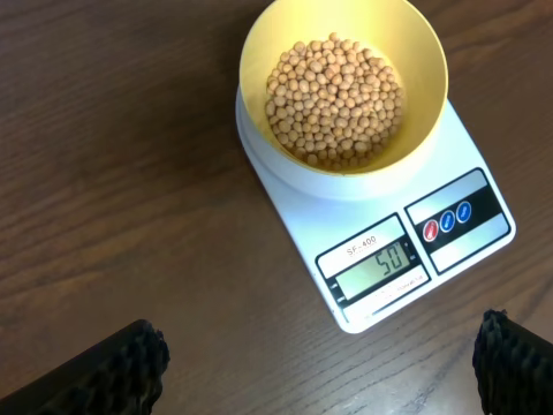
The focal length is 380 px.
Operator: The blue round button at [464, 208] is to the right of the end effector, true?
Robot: yes
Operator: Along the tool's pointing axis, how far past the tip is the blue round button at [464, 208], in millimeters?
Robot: ~174 millimeters
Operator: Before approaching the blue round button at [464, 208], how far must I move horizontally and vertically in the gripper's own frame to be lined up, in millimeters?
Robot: 105 millimeters right, 47 millimeters down
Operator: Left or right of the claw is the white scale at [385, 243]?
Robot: right
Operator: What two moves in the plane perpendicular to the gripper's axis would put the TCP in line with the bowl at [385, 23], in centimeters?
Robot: 4 centimeters right, 7 centimeters up
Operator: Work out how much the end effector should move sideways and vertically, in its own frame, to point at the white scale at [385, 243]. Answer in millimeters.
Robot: 45 millimeters right, 65 millimeters down
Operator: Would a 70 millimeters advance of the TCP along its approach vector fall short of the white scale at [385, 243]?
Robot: yes
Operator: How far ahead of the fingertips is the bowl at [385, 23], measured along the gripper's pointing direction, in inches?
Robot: ~8 inches
